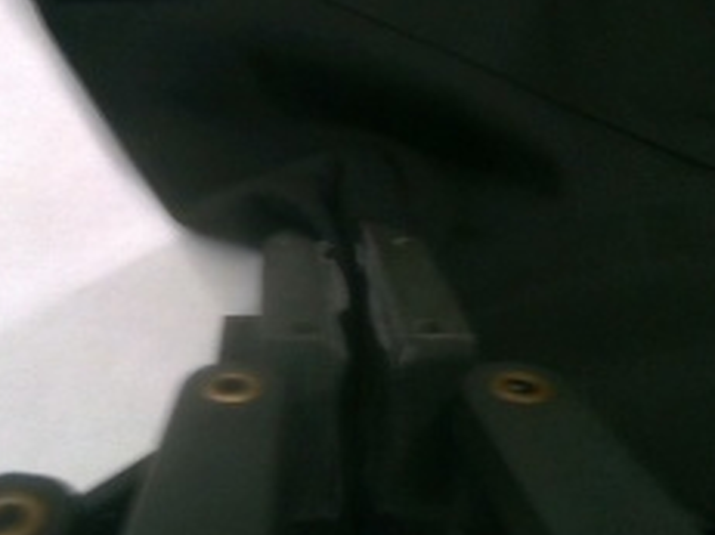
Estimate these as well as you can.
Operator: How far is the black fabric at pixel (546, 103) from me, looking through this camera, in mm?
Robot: ~145 mm
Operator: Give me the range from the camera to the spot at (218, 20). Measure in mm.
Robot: ~113 mm
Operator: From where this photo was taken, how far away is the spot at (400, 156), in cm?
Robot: ~12.3 cm
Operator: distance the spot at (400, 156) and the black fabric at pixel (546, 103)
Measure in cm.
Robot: ~4.1 cm
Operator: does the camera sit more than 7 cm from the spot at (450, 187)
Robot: Yes
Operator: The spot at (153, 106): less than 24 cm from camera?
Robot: Yes
